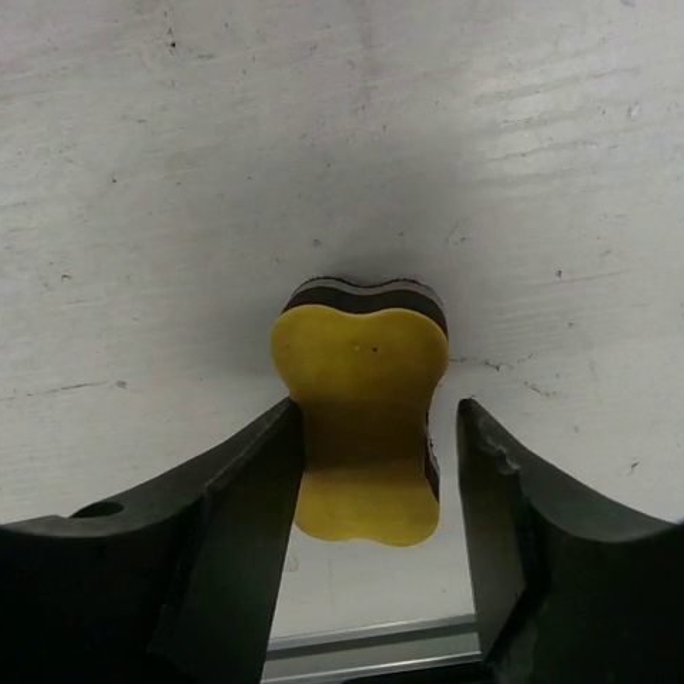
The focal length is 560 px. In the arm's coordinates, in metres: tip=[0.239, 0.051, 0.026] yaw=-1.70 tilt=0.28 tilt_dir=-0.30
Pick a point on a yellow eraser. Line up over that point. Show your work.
Yellow eraser: pixel (361, 428)
Spot straight below the gripper: (380, 412)
Error right in the image ≈ -0.005 m
Error up in the image ≈ 0.006 m (measured in the arm's xy plane; from this camera angle, the point appears below the landing spot)
Image right, in the arm's axes = (cos(yaw), sin(yaw)) = (cos(-1.70), sin(-1.70)) = (-0.129, -0.992)
Image up, in the arm's axes = (-sin(yaw), cos(yaw)) = (0.992, -0.129)
Move = error right × image right + error up × image up = -0.005 × (-0.129, -0.992) + 0.006 × (0.992, -0.129) = (0.007, 0.004) m
Target = tip + move = (0.239, 0.051) + (0.007, 0.004) = (0.246, 0.055) m
Distance to move = √(0.007² + 0.004²) = 0.008 m
Lined up to begin with (within 0.02 m)? 0.008 < 0.02, so yes
